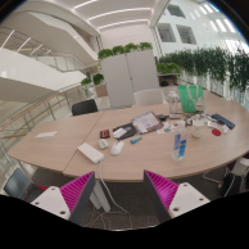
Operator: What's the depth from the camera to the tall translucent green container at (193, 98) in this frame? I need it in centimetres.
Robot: 88.8 centimetres.
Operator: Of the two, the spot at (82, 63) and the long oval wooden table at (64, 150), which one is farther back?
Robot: The spot at (82, 63).
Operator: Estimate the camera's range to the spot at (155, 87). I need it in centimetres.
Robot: 309.1 centimetres.
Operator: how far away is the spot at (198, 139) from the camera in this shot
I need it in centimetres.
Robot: 61.2 centimetres.
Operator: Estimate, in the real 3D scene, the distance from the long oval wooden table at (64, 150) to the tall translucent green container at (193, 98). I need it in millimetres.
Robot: 1215 millimetres.
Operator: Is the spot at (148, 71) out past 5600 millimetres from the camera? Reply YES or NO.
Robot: NO.
